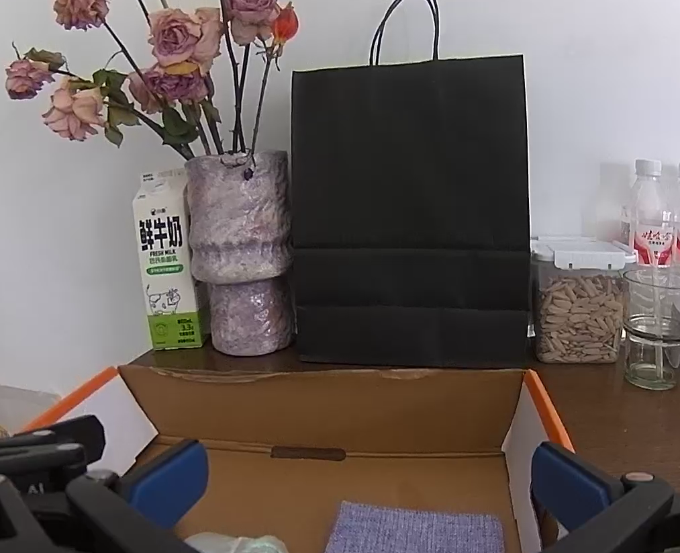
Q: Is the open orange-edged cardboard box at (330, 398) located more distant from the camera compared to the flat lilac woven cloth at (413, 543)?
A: yes
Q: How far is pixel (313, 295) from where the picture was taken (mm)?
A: Somewhere near 557 millimeters.
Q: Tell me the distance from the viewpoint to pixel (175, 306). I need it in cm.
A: Approximately 63.1 centimeters.
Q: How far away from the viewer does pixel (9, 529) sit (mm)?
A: Maybe 64 millimeters.
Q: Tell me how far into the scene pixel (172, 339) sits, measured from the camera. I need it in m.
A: About 0.639 meters.
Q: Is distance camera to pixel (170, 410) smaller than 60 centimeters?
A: yes
